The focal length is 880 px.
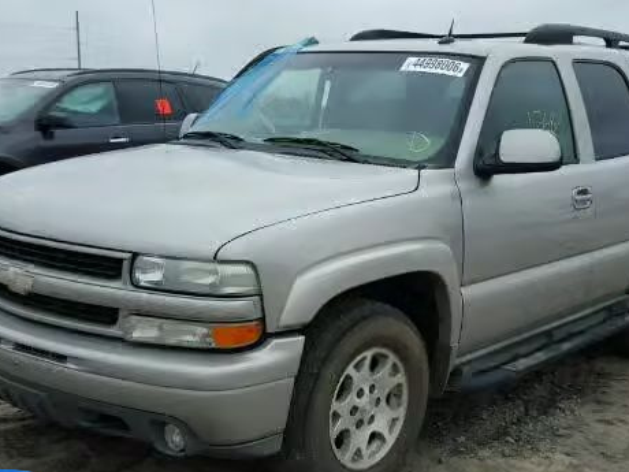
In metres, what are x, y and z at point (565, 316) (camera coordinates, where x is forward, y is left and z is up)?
(4.43, -1.27, -0.41)

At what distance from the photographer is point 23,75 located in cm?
903

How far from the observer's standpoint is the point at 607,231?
180 inches

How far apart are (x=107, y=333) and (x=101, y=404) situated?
23 cm

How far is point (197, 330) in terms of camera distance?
282 centimetres

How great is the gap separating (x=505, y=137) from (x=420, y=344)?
93cm

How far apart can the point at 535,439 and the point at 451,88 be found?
66.2 inches

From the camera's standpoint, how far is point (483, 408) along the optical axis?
4491 millimetres

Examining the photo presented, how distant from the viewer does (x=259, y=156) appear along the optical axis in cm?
382

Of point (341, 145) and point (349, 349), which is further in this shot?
point (341, 145)

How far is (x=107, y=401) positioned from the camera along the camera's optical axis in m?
2.88

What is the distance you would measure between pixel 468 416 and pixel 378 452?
110cm

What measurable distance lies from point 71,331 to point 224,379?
0.61 m

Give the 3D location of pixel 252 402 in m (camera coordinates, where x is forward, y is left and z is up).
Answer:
(2.83, 0.20, -0.54)

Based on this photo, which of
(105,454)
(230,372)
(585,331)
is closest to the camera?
(230,372)

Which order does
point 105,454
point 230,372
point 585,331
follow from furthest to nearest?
point 585,331, point 105,454, point 230,372

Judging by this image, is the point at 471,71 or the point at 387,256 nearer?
the point at 387,256

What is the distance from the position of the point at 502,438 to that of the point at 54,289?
2.21 m

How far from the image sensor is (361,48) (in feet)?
14.4

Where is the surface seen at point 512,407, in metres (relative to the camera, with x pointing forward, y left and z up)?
(4.54, -1.03, -0.89)

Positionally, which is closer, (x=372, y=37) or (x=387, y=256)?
(x=387, y=256)

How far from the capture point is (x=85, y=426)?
302cm

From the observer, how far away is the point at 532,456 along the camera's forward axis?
392 centimetres
